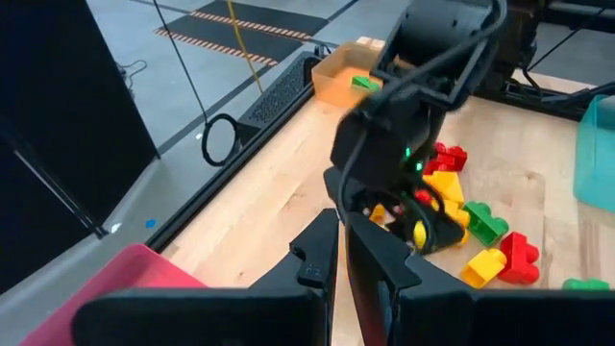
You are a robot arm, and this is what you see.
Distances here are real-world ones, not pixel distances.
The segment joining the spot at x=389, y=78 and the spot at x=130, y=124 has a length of 64 inches.
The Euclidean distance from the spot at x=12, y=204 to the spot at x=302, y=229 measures 50 inches.
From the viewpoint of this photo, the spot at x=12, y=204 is 45 inches away.
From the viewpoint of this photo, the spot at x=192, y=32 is 120 inches away.
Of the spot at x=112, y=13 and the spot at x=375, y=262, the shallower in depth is the spot at x=375, y=262.
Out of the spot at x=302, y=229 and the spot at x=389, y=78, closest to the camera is the spot at x=389, y=78.
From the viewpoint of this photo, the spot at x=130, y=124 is 61 inches away.
